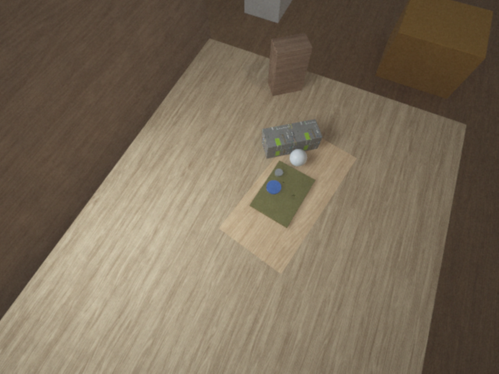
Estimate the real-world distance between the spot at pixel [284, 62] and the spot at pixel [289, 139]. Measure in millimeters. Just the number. 260
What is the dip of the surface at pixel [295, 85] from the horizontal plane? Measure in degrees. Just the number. 90
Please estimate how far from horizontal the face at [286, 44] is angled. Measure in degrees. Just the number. 0
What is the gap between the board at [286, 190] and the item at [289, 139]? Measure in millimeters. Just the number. 20
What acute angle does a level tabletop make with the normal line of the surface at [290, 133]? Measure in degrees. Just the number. 90
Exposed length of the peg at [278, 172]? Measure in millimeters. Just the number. 11
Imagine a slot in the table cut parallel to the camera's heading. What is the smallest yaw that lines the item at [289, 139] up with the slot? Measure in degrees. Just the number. 77
